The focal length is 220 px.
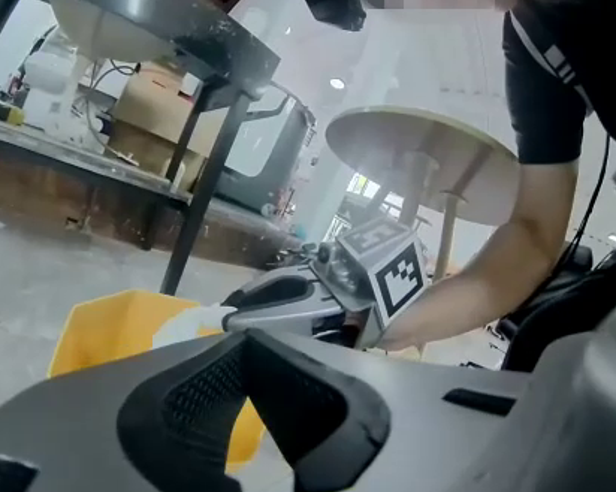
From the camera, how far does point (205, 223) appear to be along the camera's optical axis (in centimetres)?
103.0

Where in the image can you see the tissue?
[187,322]

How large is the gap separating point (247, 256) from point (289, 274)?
111.7 cm

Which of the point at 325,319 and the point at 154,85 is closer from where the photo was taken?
the point at 325,319

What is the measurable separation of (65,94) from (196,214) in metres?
0.572

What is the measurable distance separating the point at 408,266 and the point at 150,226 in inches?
39.22

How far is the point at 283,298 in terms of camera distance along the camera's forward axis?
0.254 m

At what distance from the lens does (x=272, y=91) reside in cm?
142.1

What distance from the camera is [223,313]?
0.192 m

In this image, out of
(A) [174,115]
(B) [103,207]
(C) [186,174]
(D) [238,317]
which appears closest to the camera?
(D) [238,317]

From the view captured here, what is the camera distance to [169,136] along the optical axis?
0.832 metres

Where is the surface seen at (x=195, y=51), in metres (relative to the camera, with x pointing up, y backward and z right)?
(0.418, -0.338, -0.222)

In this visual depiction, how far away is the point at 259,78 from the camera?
471 millimetres

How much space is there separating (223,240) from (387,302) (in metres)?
1.077

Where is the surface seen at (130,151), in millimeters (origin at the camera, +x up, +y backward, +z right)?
(418, -761, -785)

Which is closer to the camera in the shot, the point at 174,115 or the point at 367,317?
the point at 367,317

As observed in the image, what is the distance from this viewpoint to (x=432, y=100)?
2560 mm

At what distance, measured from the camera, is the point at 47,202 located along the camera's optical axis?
50.3 cm
